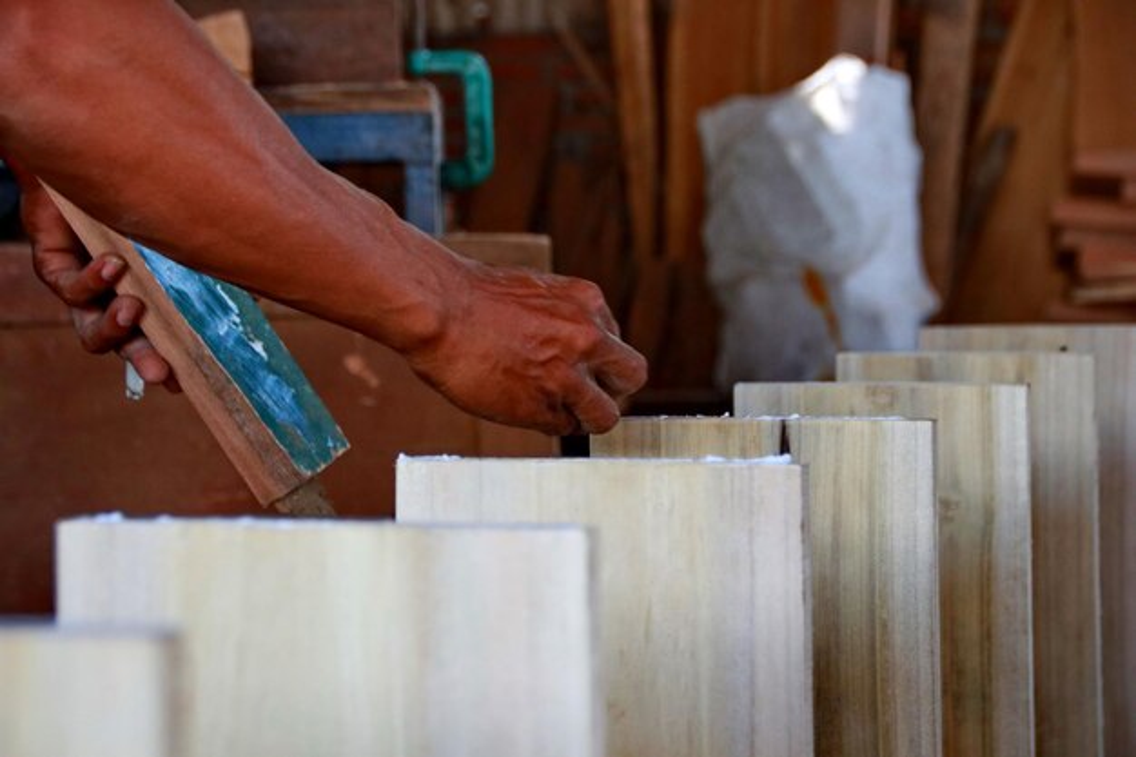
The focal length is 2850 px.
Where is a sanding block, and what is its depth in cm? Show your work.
Pixel: (229, 371)
Edges: (48, 189), (331, 512)
Size in pixels = √((331 − 48)² + (512 − 189)²) = 429 px
Physical size ≈ 27.1 cm
Distance from the camera = focal length × physical size ÷ size in pixels = 2850 × 27.1 ÷ 429 = 180.0 cm
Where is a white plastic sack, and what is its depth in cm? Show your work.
Pixel: (815, 224)
Edges: (797, 380), (833, 60)
Size in pixels = √((833 − 797)² + (380 − 60)²) = 322 px
Physical size ≈ 46.1 cm
Distance from the camera = focal length × physical size ÷ size in pixels = 2850 × 46.1 ÷ 322 = 408.0 cm
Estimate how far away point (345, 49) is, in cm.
283.9
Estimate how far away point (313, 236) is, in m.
1.633
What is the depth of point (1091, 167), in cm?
419.0
